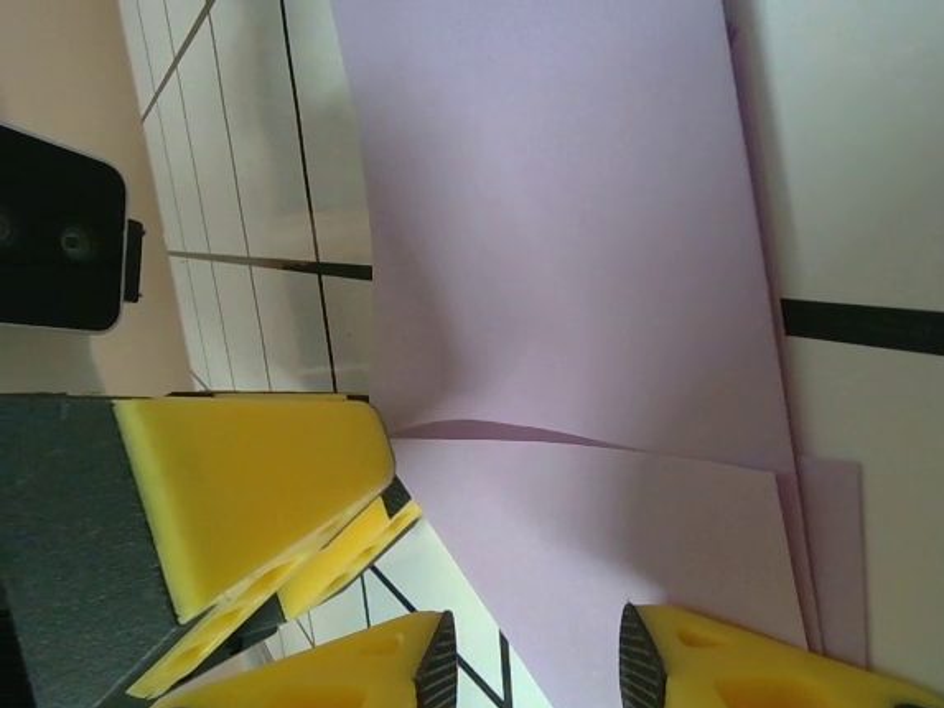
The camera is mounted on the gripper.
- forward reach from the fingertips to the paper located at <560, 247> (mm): 31
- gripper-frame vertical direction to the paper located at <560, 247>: up
